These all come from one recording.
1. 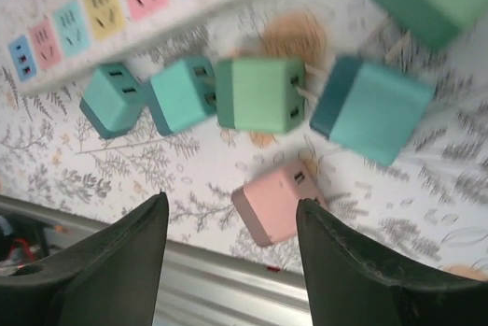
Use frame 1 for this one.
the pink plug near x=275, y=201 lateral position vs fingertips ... right by 25 mm
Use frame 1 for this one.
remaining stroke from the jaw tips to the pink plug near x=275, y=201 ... 37 mm
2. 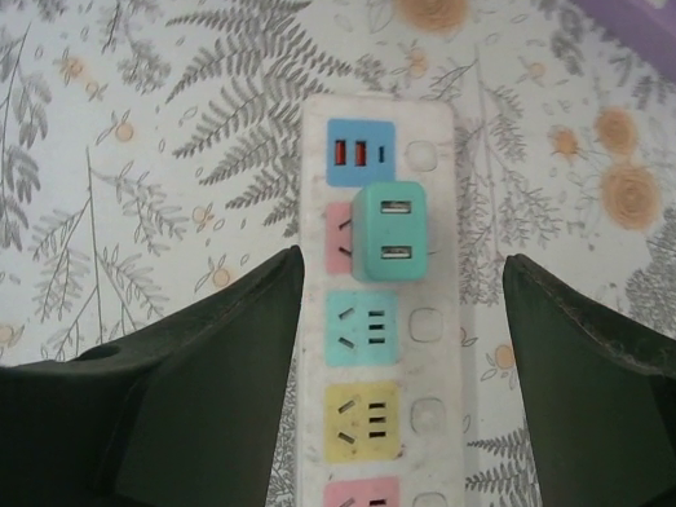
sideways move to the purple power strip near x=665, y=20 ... right by 158 mm
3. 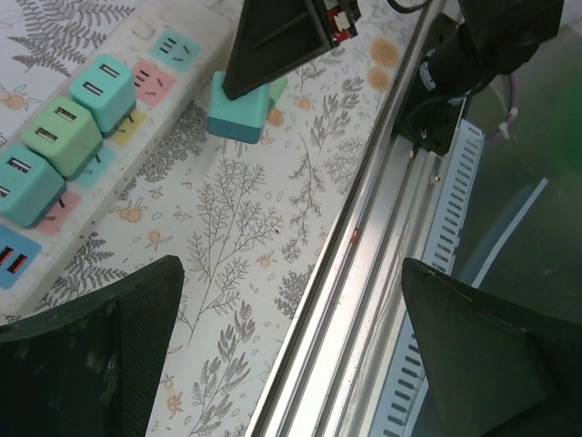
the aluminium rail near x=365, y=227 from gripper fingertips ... 225 mm
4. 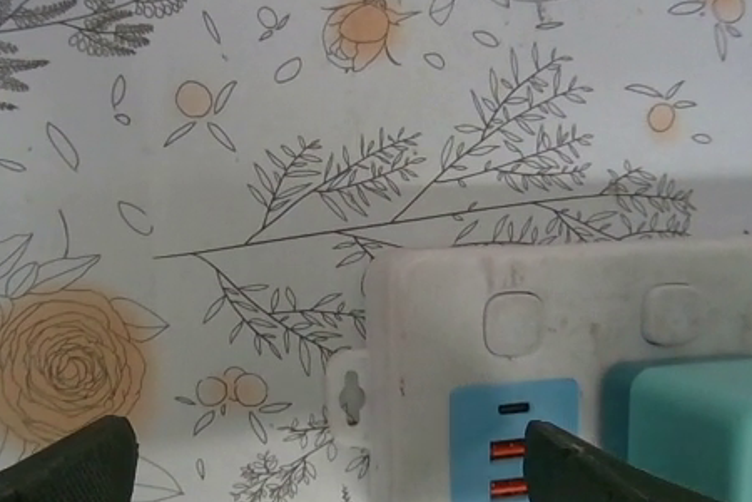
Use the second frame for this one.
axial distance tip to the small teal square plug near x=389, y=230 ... 39 mm
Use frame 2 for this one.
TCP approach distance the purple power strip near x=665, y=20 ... 202 mm
